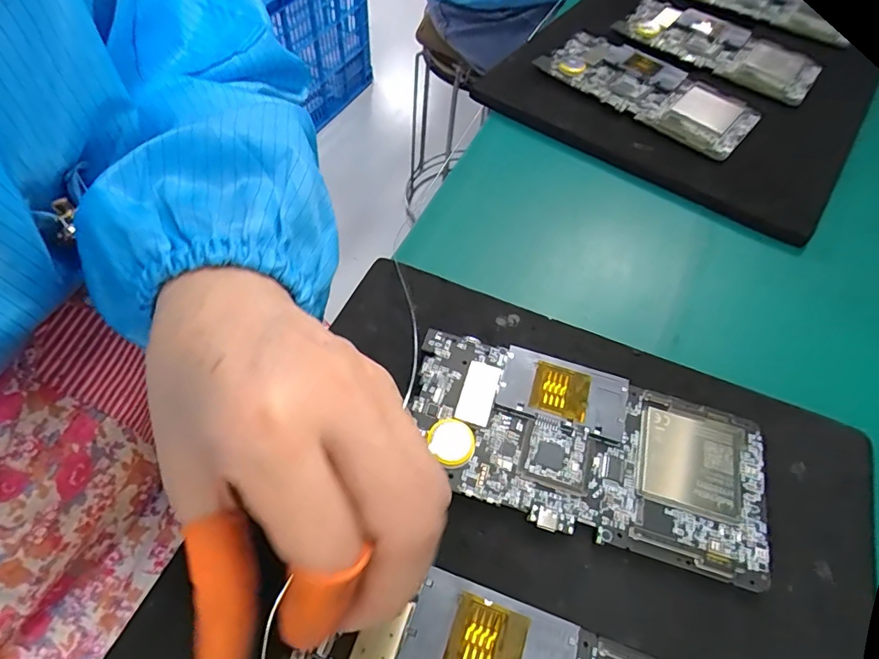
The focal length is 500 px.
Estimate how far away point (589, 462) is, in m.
0.206
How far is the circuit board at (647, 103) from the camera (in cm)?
36.4
